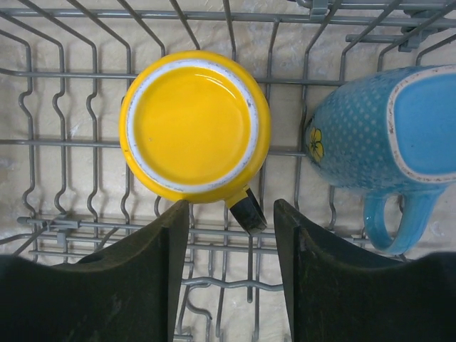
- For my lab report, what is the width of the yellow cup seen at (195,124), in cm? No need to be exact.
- 8 cm
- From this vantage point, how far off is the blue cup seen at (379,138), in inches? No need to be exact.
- 5 in
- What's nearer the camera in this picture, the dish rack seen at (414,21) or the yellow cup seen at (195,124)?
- The yellow cup
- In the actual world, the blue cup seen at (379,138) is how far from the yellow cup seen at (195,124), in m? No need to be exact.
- 0.09 m
